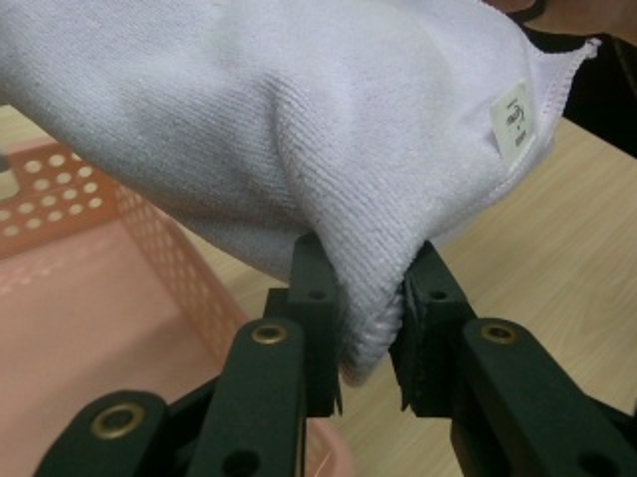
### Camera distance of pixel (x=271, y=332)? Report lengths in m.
0.072 m or so.

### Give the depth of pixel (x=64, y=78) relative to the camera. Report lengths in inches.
Approximately 4.2 in.

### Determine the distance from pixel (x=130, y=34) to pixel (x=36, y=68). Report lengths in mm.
Just about 24 mm.

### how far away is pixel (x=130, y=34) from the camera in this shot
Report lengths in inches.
4.4 in.

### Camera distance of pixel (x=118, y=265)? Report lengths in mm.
I'd say 339 mm.

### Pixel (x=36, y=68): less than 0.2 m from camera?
Yes.

